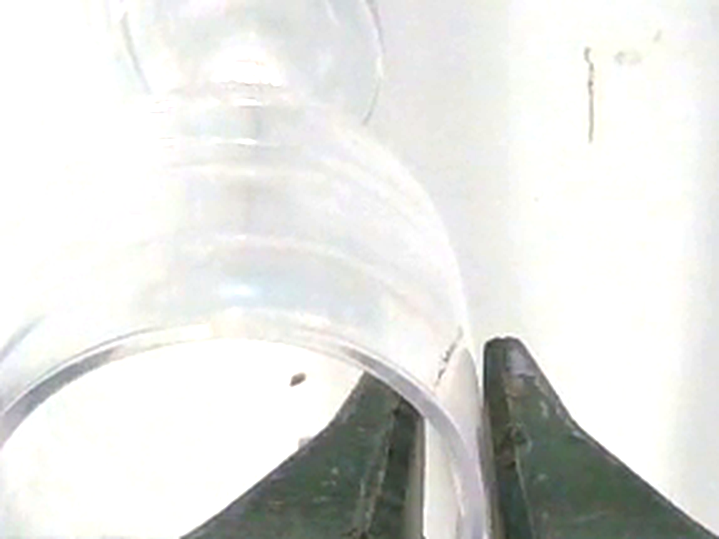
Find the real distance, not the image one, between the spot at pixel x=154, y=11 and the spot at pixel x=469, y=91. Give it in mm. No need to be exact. 84 mm
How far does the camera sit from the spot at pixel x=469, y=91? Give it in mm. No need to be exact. 283 mm
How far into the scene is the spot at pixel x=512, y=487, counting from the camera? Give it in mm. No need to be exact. 92 mm
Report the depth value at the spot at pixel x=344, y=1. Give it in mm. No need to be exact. 275 mm
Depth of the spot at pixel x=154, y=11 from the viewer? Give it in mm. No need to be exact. 281 mm
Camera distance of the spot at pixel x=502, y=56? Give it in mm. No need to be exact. 278 mm
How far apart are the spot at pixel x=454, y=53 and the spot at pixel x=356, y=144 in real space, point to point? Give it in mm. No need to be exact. 36 mm
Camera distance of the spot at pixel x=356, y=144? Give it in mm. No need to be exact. 290 mm
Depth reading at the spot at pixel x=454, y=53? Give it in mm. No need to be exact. 279 mm
